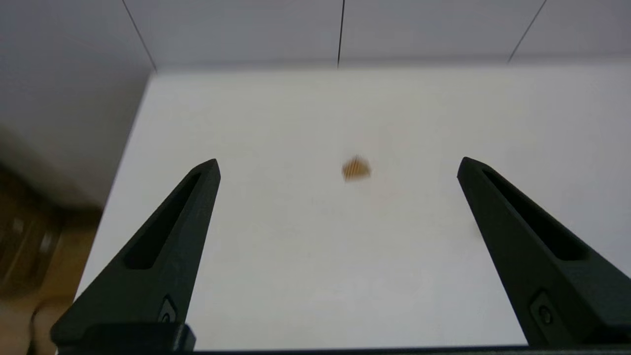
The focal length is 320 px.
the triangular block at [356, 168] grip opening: 5.1cm
